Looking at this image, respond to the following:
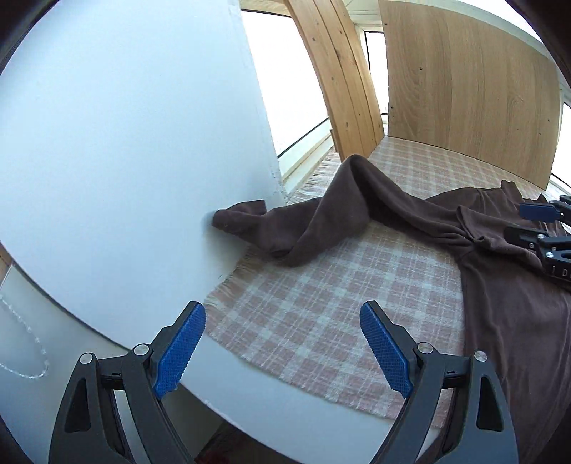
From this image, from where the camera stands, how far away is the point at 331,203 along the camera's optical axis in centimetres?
25.0

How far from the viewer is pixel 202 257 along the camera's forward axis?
235 mm

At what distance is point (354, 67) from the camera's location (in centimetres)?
33.9

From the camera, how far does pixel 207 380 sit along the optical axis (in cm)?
19.0

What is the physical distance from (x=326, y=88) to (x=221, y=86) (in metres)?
0.177

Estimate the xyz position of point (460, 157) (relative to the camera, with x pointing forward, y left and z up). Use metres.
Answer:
(0.398, -0.466, 0.209)

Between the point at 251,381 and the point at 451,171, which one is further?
the point at 451,171

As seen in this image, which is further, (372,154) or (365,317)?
(372,154)

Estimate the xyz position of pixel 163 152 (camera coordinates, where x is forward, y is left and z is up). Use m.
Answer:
(0.163, 0.105, 0.076)

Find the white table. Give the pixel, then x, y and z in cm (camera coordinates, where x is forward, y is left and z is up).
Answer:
(271, 403), at (16.8, 1.0, -16.0)

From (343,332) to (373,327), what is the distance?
0.419 ft

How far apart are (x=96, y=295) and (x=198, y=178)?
150 millimetres

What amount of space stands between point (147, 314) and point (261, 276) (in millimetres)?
145

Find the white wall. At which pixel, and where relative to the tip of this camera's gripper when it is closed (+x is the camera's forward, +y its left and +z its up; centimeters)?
(125, 143), offset (-0.1, 12.4, 11.1)

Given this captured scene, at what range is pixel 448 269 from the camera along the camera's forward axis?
22.2 centimetres

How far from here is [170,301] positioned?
0.206m

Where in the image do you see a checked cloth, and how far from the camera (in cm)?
[321, 307], 23.0 cm

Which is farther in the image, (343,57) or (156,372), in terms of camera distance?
(343,57)

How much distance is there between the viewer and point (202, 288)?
243 millimetres

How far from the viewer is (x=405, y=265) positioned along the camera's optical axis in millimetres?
242
